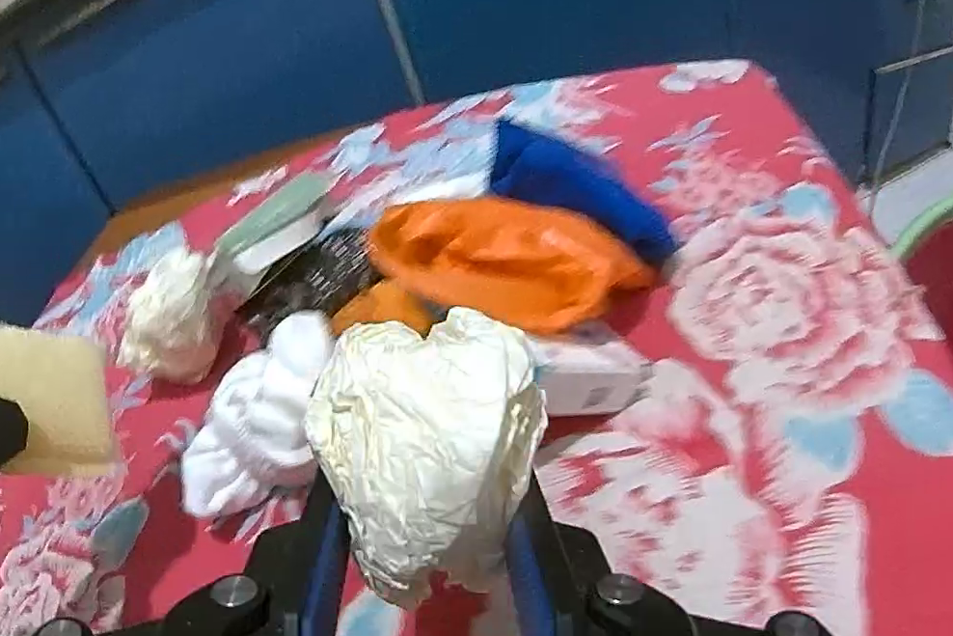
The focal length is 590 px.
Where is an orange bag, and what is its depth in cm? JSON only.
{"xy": [539, 268], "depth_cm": 19.3}
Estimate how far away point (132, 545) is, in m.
0.222
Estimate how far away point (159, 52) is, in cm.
52.9
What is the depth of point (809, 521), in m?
0.145
